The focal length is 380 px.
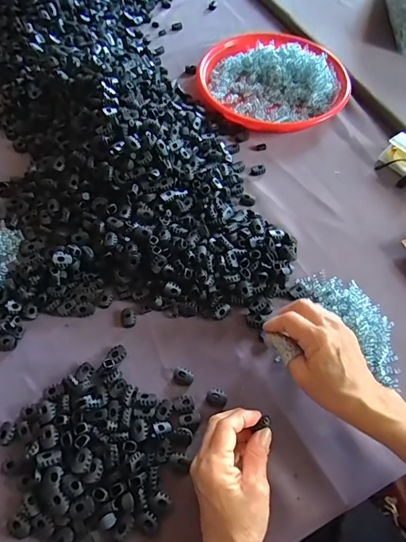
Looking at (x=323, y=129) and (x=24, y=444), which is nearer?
(x=24, y=444)

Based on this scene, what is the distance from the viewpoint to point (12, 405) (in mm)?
401

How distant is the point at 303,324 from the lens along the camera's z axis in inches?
14.28

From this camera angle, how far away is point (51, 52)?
0.640 metres

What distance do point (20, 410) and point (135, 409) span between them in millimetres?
118

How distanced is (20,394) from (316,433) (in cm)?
31.3

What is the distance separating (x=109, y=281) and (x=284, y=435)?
0.859ft

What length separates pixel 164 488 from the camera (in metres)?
0.361

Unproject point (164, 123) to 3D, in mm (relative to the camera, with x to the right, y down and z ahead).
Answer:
(-55, -212, 551)

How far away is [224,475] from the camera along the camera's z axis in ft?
1.035

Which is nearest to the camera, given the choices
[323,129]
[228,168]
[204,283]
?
[204,283]

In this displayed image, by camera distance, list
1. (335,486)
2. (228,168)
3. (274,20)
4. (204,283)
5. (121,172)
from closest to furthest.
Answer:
(335,486) → (204,283) → (121,172) → (228,168) → (274,20)

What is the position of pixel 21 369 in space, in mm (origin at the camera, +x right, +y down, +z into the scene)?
(-200, 108, 423)

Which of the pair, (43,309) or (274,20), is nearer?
(43,309)

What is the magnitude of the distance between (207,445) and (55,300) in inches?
9.57

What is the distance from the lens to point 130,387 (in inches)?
15.97

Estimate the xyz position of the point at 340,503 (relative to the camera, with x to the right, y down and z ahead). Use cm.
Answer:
(13.0, 21.9, 36.2)

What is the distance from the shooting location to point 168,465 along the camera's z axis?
37.1cm

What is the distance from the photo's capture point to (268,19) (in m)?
0.795

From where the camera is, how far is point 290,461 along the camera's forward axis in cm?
38.2

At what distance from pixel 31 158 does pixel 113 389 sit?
0.390 meters

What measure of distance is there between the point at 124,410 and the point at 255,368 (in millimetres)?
145

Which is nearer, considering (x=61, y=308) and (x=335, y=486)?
(x=335, y=486)
